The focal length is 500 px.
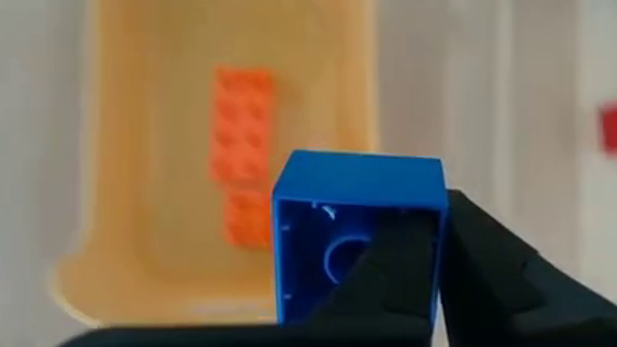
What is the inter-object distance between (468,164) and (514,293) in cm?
26.7

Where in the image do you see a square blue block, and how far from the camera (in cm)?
(354, 225), 9.5 cm

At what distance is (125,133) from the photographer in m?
0.300

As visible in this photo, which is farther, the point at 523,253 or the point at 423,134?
the point at 423,134

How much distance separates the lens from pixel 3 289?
31.4 cm

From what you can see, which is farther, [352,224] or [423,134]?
[423,134]

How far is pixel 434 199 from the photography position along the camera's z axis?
9.1 cm

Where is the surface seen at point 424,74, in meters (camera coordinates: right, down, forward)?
(0.077, -0.065, 0.319)

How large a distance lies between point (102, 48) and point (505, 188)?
25.2 cm

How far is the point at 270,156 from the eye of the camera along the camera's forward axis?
0.314m

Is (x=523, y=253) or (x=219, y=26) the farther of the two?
(x=219, y=26)

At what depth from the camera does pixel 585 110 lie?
31.7cm

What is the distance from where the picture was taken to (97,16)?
0.885 feet

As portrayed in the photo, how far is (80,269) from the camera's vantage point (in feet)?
0.829

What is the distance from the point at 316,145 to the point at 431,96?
82 millimetres

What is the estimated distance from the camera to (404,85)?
319mm

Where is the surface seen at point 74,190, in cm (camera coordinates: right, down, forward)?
(-13.5, 0.9, 31.7)

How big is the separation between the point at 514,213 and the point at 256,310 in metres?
0.175
